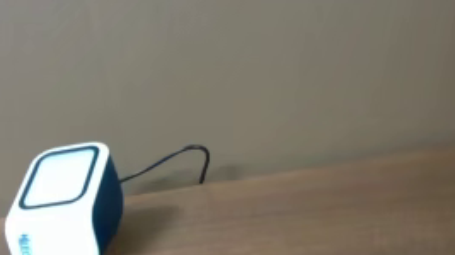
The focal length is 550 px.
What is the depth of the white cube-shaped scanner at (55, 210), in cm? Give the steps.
Physical span ≈ 10.8 cm
Opposite edges: (8, 216), (121, 203)
Span in pixels = √((121 − 8)² + (216 − 203)²) = 114 px
Distance from the camera = focal length × physical span ÷ span in pixels = 550 × 10.8 ÷ 114 = 52.1 cm
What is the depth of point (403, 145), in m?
0.622
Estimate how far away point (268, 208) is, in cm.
56.2
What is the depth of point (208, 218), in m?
0.569
